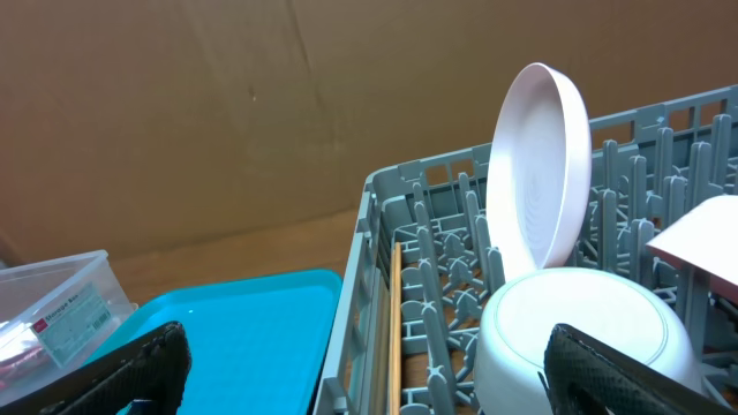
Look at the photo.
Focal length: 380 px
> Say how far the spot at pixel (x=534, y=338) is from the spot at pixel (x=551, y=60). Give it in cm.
about 44.5 cm
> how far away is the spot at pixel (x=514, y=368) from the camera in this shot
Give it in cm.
about 18.1 cm
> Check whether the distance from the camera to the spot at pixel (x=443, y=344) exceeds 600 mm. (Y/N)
N
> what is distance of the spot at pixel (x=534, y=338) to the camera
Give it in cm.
about 18.8 cm
